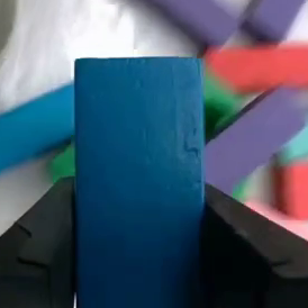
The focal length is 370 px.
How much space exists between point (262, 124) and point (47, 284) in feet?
0.496

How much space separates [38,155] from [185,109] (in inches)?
4.48

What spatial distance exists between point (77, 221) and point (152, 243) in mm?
17

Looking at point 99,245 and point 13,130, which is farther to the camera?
point 13,130

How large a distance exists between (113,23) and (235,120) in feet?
0.273

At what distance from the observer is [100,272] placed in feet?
0.269

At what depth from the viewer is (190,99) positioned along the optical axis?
0.279 feet

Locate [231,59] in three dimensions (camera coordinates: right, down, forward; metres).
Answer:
(0.041, -0.052, 0.206)

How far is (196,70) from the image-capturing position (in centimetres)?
8.5

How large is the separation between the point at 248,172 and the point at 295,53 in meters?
0.082

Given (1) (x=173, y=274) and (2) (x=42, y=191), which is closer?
(1) (x=173, y=274)

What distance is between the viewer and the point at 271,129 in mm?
195

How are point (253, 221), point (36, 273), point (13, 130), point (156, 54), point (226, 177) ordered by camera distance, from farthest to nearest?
point (156, 54), point (226, 177), point (13, 130), point (253, 221), point (36, 273)

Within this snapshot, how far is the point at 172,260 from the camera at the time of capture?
0.084 m

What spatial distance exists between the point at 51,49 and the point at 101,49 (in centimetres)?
2.8

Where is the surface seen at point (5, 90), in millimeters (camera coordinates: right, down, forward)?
(-75, -32, 174)

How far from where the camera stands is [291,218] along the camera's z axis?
0.213 m

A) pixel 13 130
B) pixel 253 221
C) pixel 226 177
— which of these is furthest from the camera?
pixel 226 177

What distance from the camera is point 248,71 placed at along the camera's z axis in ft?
0.687

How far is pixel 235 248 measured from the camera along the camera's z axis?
0.239 feet

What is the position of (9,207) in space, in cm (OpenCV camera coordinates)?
(-7.0, 2.6, 17.2)

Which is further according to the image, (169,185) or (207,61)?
(207,61)

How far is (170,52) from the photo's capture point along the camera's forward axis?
21.1 cm
